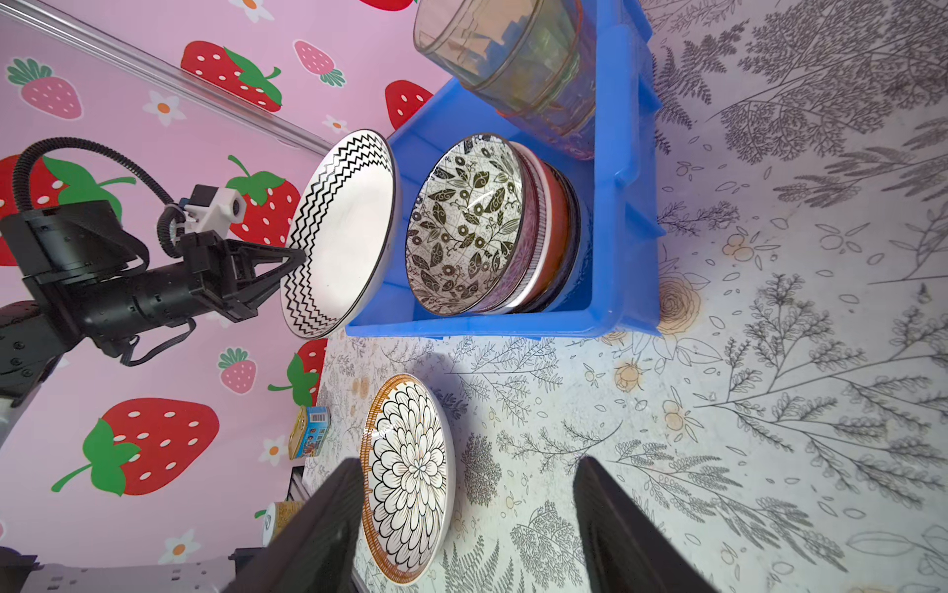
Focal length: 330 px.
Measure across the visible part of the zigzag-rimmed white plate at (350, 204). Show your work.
Real size ≈ 20.8 cm
Edges: (314, 338), (371, 130)
Apparent size = √((371 - 314)² + (338 - 130)²) = 216 px
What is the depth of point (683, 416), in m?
0.214
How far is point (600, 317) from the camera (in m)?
0.165
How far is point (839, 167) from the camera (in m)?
0.181
